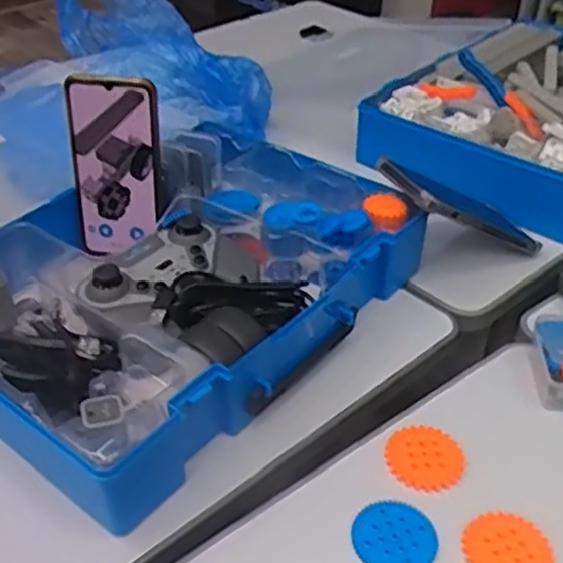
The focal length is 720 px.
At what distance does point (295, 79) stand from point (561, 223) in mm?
449

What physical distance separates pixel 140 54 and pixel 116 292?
0.429 metres

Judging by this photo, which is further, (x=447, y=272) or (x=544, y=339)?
(x=447, y=272)

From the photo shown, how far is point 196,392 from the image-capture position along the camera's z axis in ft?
1.476

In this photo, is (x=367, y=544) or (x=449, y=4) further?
(x=449, y=4)

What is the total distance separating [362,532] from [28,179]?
56.3cm

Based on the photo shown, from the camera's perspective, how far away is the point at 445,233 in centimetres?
70.8

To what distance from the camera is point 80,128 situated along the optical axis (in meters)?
0.605

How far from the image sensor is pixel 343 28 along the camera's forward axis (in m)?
1.138

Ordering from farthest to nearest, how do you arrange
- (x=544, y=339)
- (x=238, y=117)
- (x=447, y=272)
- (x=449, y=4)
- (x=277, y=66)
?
1. (x=449, y=4)
2. (x=277, y=66)
3. (x=238, y=117)
4. (x=447, y=272)
5. (x=544, y=339)

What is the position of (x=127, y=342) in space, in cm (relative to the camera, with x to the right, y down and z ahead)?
(-10.7, 4.2, 49.2)

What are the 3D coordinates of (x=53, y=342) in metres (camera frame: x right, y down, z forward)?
(-0.159, 0.043, 0.495)

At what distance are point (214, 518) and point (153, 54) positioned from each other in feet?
1.936

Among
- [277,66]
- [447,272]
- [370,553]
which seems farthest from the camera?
[277,66]

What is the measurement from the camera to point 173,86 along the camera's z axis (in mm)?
805

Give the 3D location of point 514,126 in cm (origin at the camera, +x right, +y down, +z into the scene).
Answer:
(23.8, -15.9, 76.4)

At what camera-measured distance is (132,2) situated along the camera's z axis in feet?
2.953

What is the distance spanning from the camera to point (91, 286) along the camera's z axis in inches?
21.37

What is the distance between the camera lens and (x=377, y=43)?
41.52 inches

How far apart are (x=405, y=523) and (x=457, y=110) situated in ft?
1.574

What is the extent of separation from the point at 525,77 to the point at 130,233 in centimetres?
48.0

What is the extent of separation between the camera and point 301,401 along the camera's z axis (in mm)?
526

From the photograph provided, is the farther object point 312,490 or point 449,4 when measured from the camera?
point 449,4
